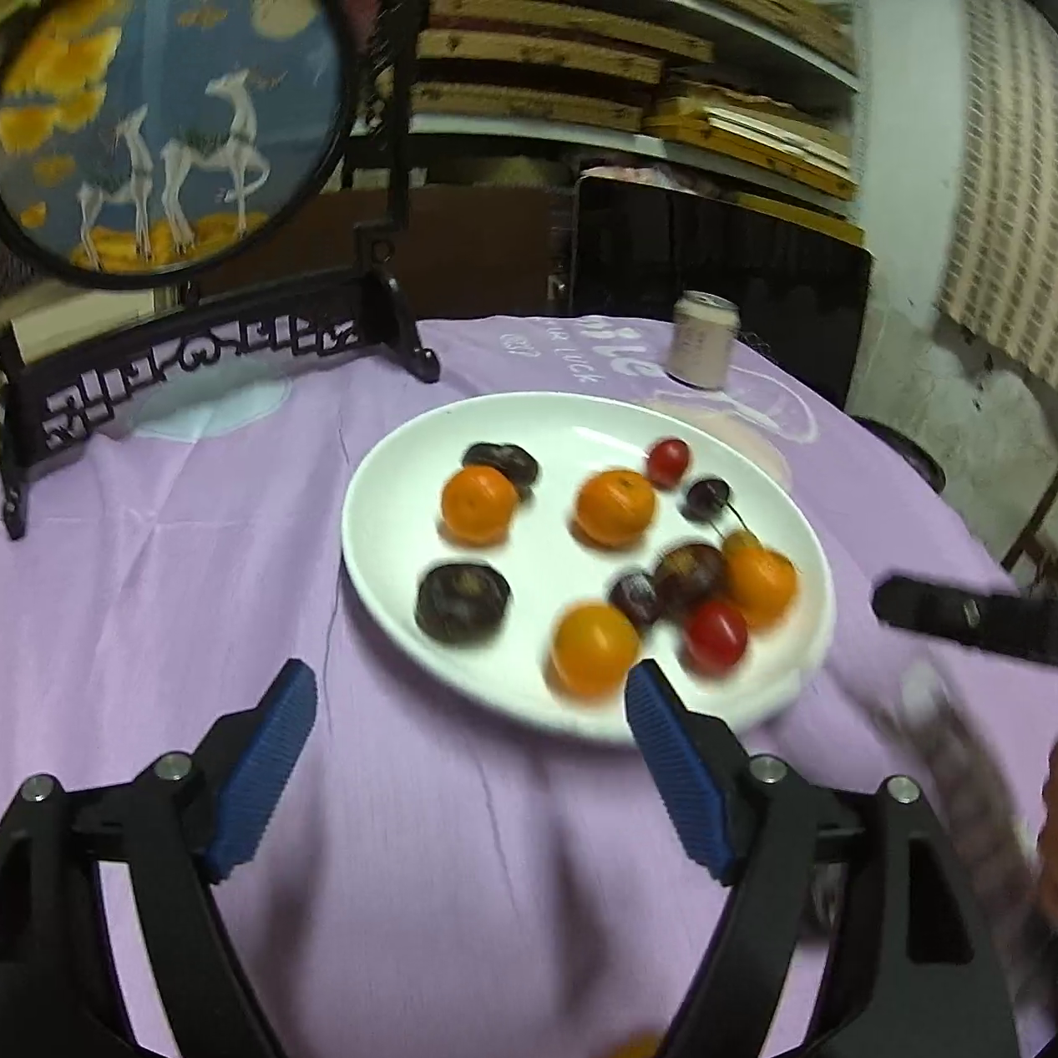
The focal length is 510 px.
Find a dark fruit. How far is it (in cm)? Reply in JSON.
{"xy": [461, 597], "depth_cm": 20.7}
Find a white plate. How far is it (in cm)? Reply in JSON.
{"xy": [573, 435], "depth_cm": 34.0}
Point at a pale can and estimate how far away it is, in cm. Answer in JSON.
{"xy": [702, 318], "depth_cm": 42.3}
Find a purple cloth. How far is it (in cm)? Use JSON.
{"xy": [470, 898], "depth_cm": 14.0}
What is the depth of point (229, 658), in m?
0.209
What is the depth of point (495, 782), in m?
0.175
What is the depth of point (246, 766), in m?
0.076
